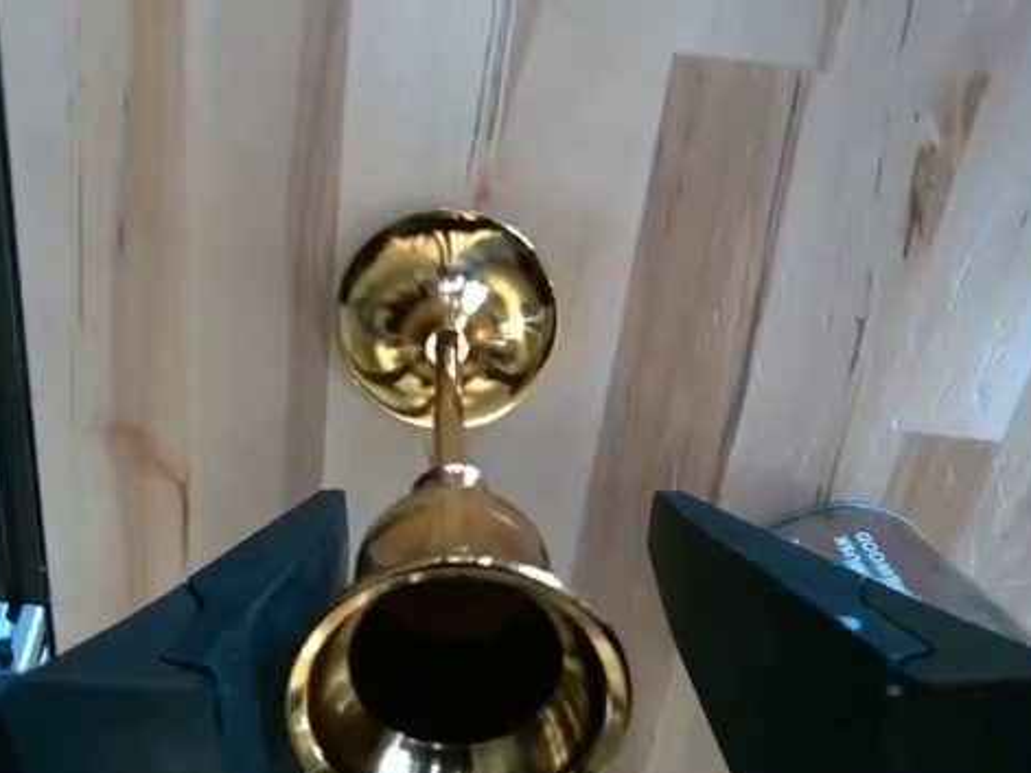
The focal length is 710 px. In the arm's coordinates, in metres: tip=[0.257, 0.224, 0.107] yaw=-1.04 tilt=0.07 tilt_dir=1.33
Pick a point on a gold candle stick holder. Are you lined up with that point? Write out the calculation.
Gold candle stick holder: pixel (449, 493)
Where the gripper would land: (513, 515)
Error right in the picture ~ -0.009 m
Error up in the picture ~ 0.017 m
Picture right, in the arm's axes = (cos(yaw), sin(yaw)) = (cos(-1.04), sin(-1.04)) = (0.506, -0.862)
Picture up, in the arm's axes = (-sin(yaw), cos(yaw)) = (0.862, 0.506)
Move = error right * picture right + error up * picture up = -0.009 * (0.506, -0.862) + 0.017 * (0.862, 0.506) = (0.010, 0.016) m
New position = tip + move = (0.257, 0.224) + (0.010, 0.016) = (0.267, 0.240) m
Length of the move = sqrt(0.010**2 + 0.016**2) = 0.019 m
Lined up (within 0.02 m)? 0.019 < 0.02, so yes
